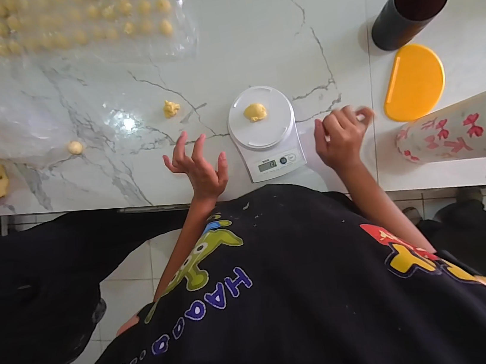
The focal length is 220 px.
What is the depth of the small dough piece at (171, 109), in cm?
50.0
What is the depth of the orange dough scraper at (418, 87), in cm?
44.5
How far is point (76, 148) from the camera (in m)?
0.524
